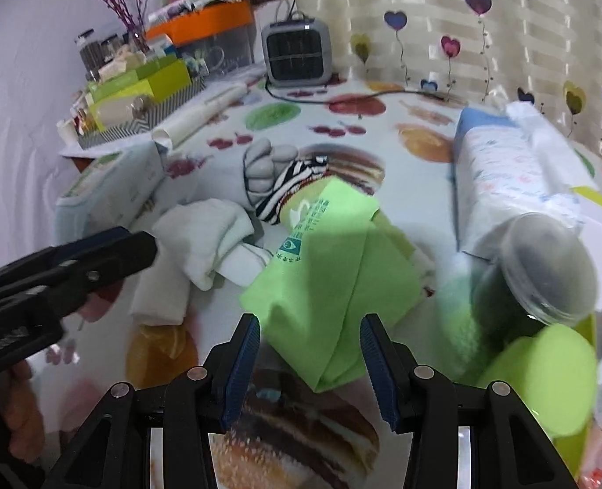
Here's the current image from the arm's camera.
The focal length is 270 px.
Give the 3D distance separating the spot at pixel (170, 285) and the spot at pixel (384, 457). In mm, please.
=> 170
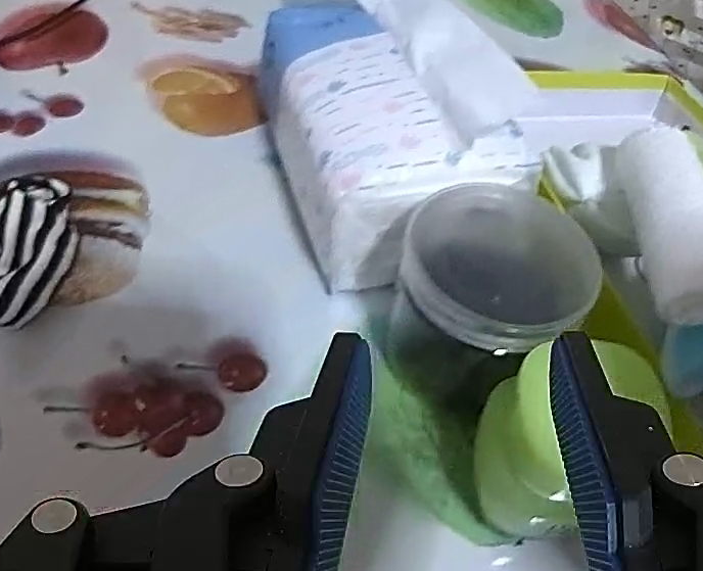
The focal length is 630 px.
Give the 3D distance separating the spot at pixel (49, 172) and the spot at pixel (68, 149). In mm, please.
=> 19
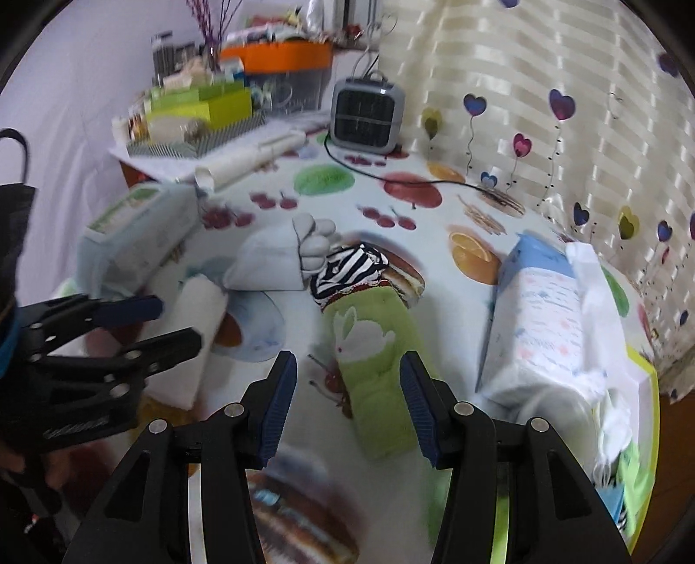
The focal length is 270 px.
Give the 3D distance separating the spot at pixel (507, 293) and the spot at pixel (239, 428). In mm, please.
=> 204
